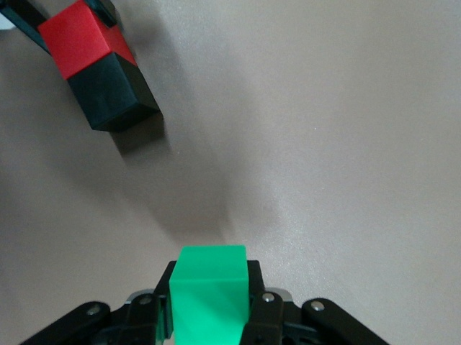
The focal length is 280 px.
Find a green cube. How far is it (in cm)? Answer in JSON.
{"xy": [209, 280], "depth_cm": 11.7}
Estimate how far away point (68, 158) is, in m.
0.200
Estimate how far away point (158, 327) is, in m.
0.096
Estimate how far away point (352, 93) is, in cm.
20.1
